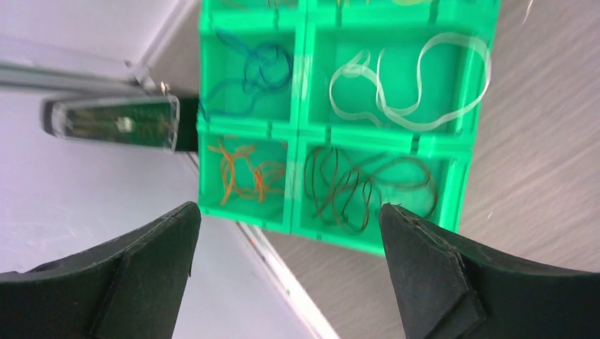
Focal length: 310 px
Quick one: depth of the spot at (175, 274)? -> About 115mm
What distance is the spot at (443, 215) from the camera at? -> About 328mm
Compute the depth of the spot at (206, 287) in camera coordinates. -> About 438mm
